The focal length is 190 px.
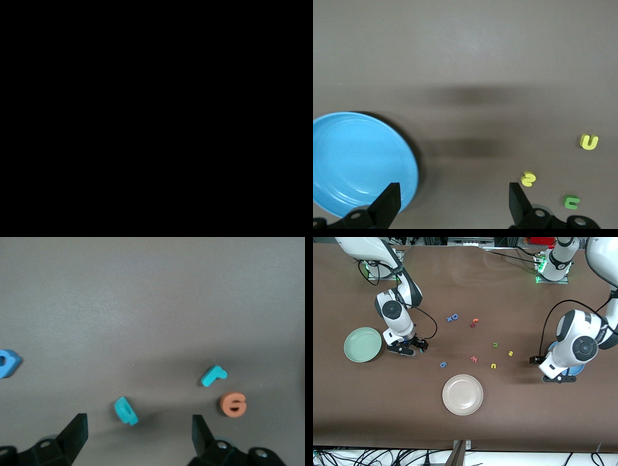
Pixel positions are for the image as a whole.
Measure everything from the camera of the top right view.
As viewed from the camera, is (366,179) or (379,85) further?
(366,179)

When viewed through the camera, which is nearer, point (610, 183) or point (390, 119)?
point (390, 119)

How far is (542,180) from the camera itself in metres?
0.32

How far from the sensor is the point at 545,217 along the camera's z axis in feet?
0.33

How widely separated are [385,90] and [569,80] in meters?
0.28

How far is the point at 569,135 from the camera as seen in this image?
298mm

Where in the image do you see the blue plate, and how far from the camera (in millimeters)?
(360,162), 314 millimeters

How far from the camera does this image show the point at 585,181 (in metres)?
0.32

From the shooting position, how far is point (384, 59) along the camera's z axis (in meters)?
0.27

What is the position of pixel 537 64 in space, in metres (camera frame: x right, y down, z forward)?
(0.104, -0.077, 0.270)

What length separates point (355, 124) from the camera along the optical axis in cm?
29.3

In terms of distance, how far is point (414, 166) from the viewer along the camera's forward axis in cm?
29.2

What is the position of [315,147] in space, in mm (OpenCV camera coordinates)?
(-250, 52, 302)

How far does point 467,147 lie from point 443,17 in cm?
19.9

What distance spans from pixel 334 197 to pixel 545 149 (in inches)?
14.69

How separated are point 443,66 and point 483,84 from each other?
66 mm

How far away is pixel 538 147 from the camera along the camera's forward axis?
0.30 meters

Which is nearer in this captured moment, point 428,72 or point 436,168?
point 428,72
